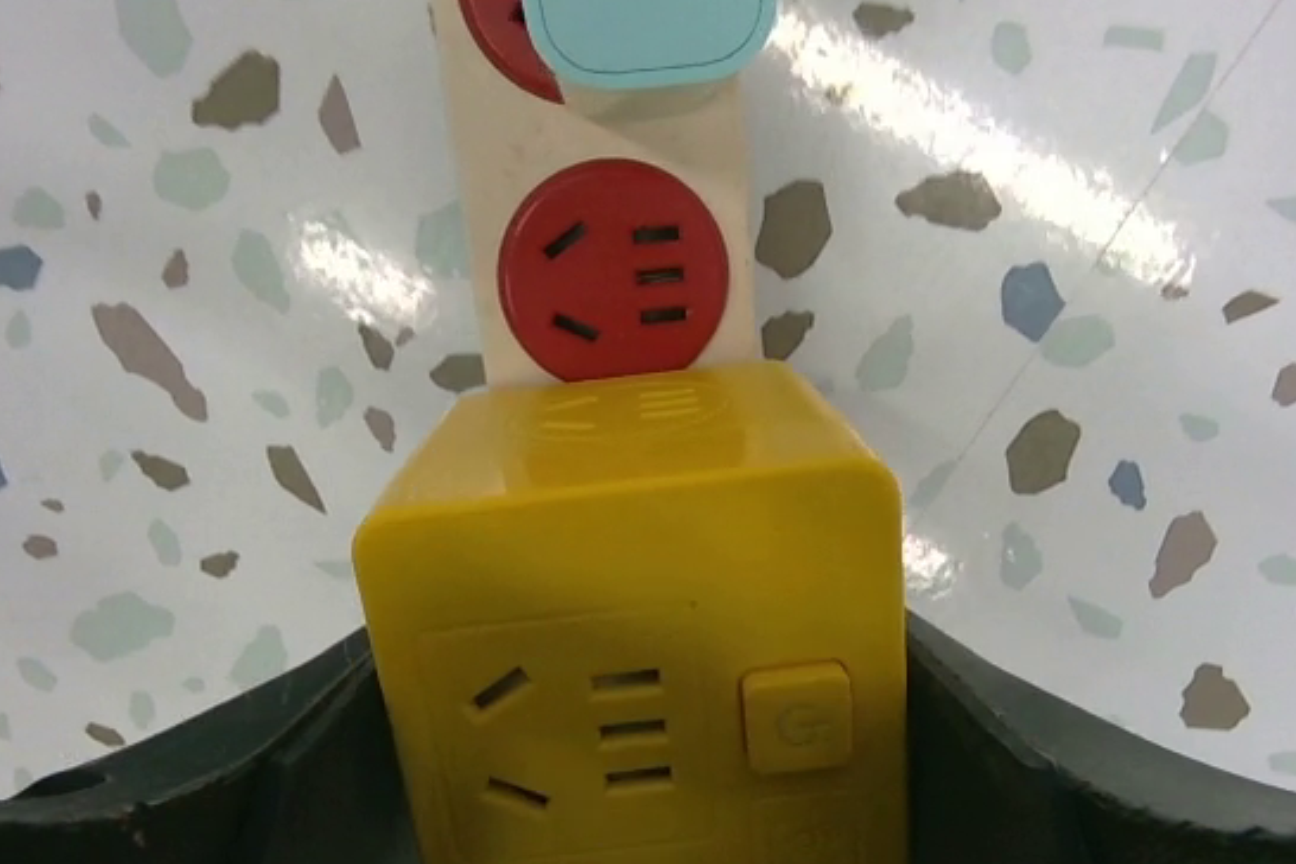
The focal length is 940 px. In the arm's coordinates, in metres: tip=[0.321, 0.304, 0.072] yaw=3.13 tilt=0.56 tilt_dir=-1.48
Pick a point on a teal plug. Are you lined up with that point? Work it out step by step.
Teal plug: pixel (637, 1)
Where the gripper would land: (651, 613)
Gap right in the picture ~ -0.001 m
Gap up in the picture ~ 0.088 m
Picture right, in the arm's axes = (cos(yaw), sin(yaw)) = (cos(3.13), sin(3.13)) = (-1.000, 0.012)
Picture up, in the arm's axes = (-sin(yaw), cos(yaw)) = (-0.012, -1.000)
Move = gap right * picture right + gap up * picture up = -0.001 * (-1.000, 0.012) + 0.088 * (-0.012, -1.000) = (0.000, -0.088) m
New position = tip + move = (0.321, 0.304) + (0.000, -0.088) = (0.321, 0.216) m
Length of the move = sqrt(0.000**2 + (-0.088)**2) = 0.088 m
Lined up (within 0.02 m)? 0.088 >= 0.02, so no
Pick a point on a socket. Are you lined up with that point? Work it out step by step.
Socket: pixel (611, 255)
Where the gripper would land: (651, 613)
Gap right in the picture ~ -0.007 m
Gap up in the picture ~ 0.054 m
Picture right, in the arm's axes = (cos(yaw), sin(yaw)) = (cos(3.13), sin(3.13)) = (-1.000, 0.012)
Picture up, in the arm's axes = (-sin(yaw), cos(yaw)) = (-0.012, -1.000)
Move = gap right * picture right + gap up * picture up = -0.007 * (-1.000, 0.012) + 0.054 * (-0.012, -1.000) = (0.006, -0.054) m
New position = tip + move = (0.321, 0.304) + (0.006, -0.054) = (0.327, 0.250) m
Length of the move = sqrt(0.006**2 + (-0.054)**2) = 0.054 m
Lined up (within 0.02 m)? 0.054 >= 0.02, so no
